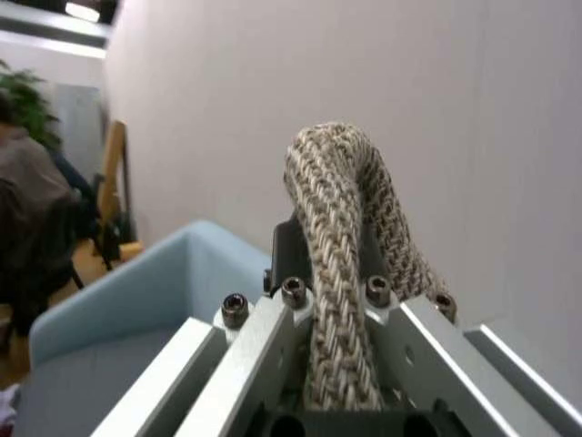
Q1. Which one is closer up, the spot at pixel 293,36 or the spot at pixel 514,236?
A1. The spot at pixel 514,236.

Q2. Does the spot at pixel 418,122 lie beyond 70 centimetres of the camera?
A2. No.

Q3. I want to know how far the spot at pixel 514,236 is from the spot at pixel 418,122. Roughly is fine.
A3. About 20 centimetres.

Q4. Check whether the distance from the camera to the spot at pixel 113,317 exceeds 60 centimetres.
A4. Yes.

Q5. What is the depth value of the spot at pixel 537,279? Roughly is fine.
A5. About 40 centimetres.

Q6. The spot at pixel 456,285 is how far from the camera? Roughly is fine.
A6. About 49 centimetres.

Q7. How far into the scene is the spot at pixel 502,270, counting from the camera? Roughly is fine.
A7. About 43 centimetres.

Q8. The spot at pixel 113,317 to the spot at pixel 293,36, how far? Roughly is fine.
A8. About 107 centimetres.

